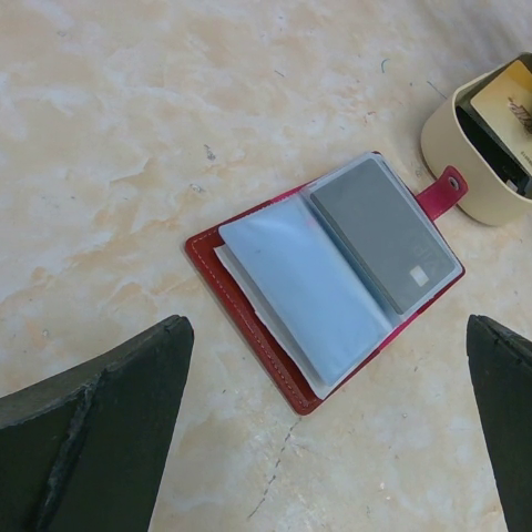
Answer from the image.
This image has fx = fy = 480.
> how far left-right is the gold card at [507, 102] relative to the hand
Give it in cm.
13.5 cm right
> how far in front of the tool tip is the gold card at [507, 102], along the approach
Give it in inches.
9.6 in
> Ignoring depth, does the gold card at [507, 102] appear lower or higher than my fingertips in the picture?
higher
